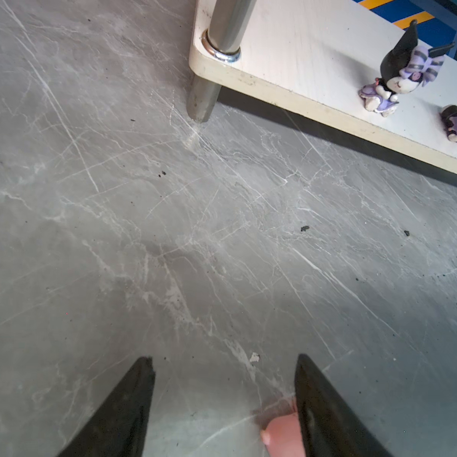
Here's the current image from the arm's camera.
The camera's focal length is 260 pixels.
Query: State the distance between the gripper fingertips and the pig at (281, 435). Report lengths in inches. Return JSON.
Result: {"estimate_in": 3.6}
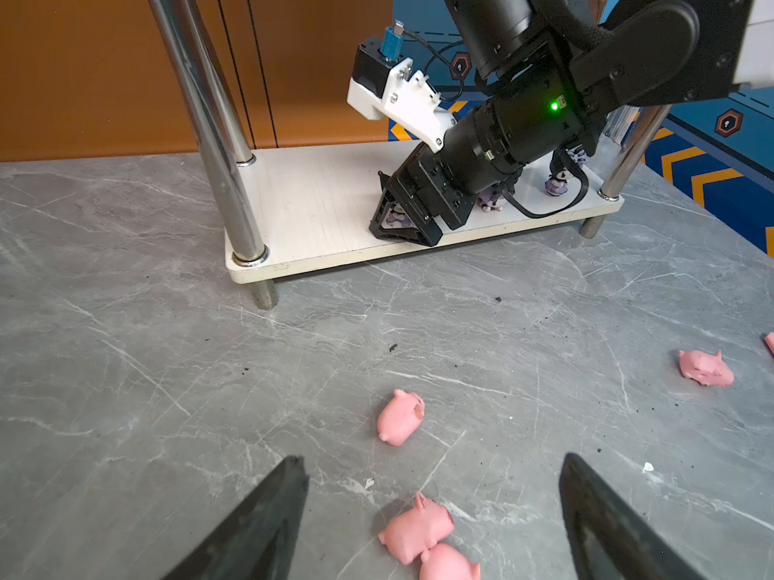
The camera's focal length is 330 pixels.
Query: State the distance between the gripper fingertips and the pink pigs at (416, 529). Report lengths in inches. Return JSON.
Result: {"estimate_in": 6.4}
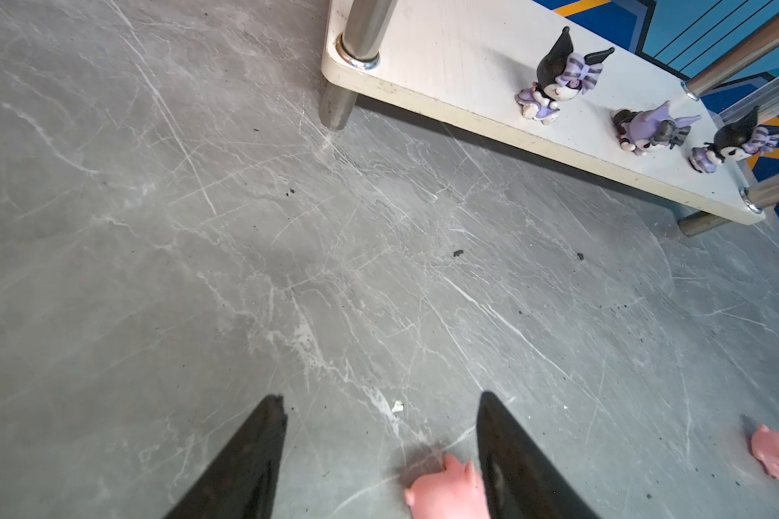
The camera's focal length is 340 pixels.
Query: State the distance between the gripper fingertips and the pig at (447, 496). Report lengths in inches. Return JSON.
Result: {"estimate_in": 4.5}
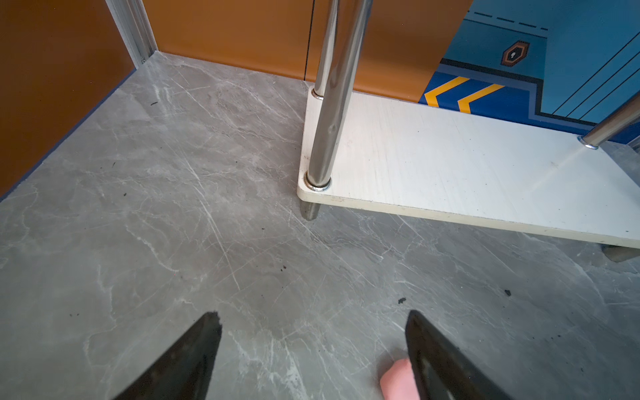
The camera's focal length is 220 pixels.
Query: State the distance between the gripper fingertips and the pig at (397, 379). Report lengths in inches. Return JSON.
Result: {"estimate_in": 6.1}
